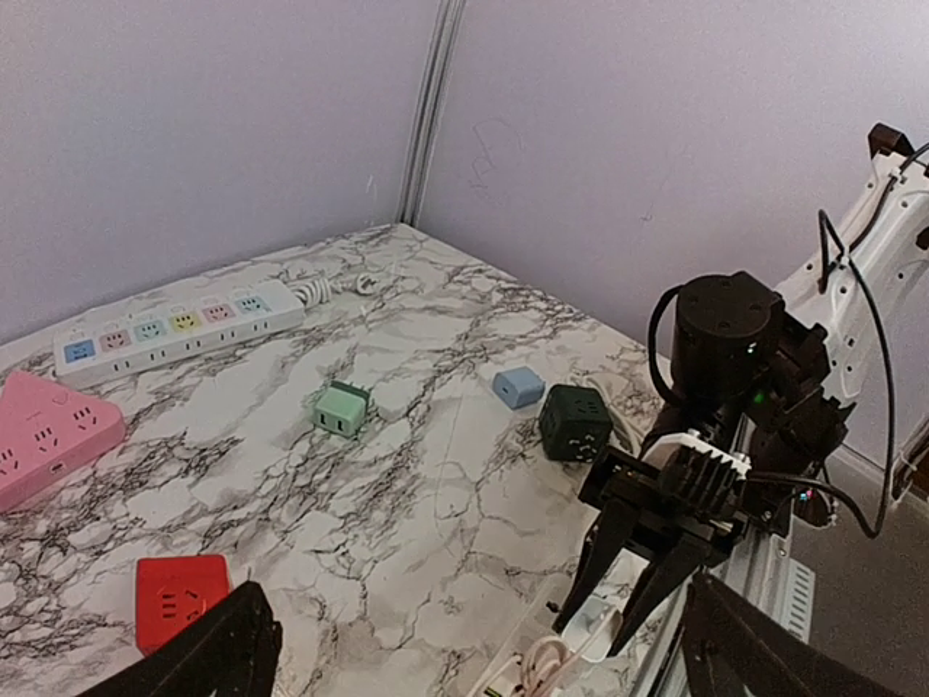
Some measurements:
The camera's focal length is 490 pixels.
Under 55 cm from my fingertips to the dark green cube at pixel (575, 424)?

yes

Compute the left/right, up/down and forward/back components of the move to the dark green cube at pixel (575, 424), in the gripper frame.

right: 9.5 cm, down: 16.1 cm and forward: 32.9 cm

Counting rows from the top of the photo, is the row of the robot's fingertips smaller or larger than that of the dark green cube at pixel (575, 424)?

larger

